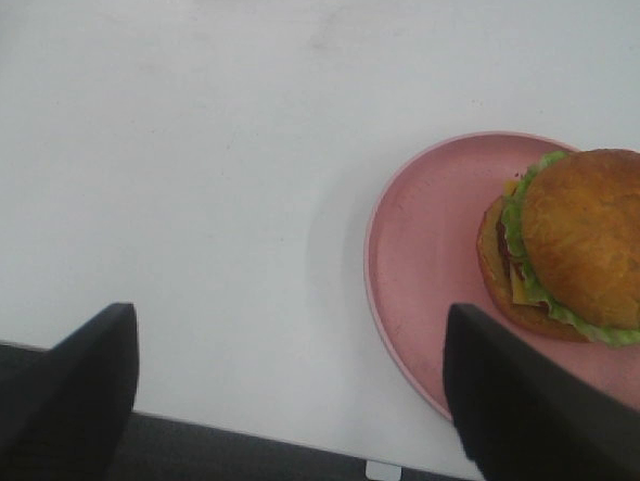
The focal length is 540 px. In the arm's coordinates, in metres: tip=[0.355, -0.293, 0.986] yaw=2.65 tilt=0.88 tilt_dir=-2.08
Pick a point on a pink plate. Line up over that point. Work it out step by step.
Pink plate: at (424, 254)
Where the gripper would land: (277, 443)
Offset right in the picture: about 0.100 m
Offset up in the picture: about 0.117 m
Picture right, in the arm's axes = (cos(yaw), sin(yaw)) = (cos(2.65), sin(2.65)) = (-0.882, 0.472)
Picture up, in the arm's axes = (-sin(yaw), cos(yaw)) = (-0.472, -0.882)
Move = offset right * picture right + offset up * picture up = 0.100 * (-0.882, 0.472) + 0.117 * (-0.472, -0.882) = (-0.143, -0.056) m
Target = tip + move = (0.355, -0.293) + (-0.143, -0.056) = (0.212, -0.349) m
Length of the move = sqrt((-0.143)^2 + (-0.056)^2) = 0.154 m
Already lined up (within 0.02 m)? 0.154 >= 0.02, so no
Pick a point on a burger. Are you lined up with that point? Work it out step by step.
Burger: at (571, 247)
Where the gripper would land: (277, 443)
Offset right in the picture: about 0.173 m
Offset up in the picture: about 0.103 m
Picture right, in the arm's axes = (cos(yaw), sin(yaw)) = (cos(2.65), sin(2.65)) = (-0.882, 0.472)
Picture up, in the arm's axes = (-sin(yaw), cos(yaw)) = (-0.472, -0.882)
Move = offset right * picture right + offset up * picture up = 0.173 * (-0.882, 0.472) + 0.103 * (-0.472, -0.882) = (-0.201, -0.009) m
Target = tip + move = (0.355, -0.293) + (-0.201, -0.009) = (0.154, -0.302) m
Length of the move = sqrt((-0.201)^2 + (-0.009)^2) = 0.201 m
Lined up (within 0.02 m)? 0.201 >= 0.02, so no
